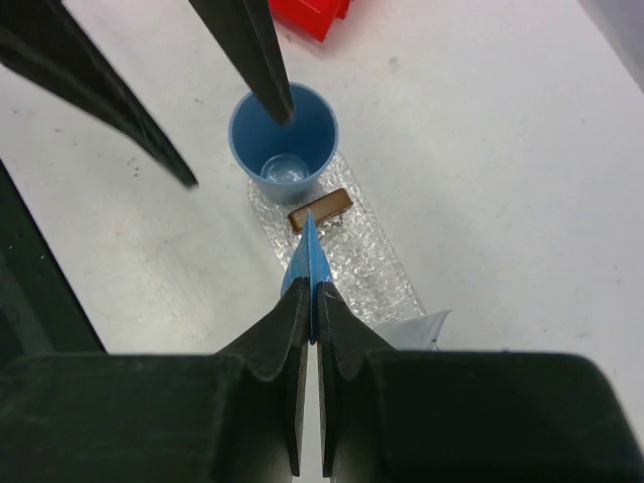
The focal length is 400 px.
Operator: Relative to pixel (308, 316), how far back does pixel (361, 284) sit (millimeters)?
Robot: 309 mm
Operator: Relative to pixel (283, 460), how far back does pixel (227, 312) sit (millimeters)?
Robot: 348 mm
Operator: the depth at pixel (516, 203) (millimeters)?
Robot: 459 mm
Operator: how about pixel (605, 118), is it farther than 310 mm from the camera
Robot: yes
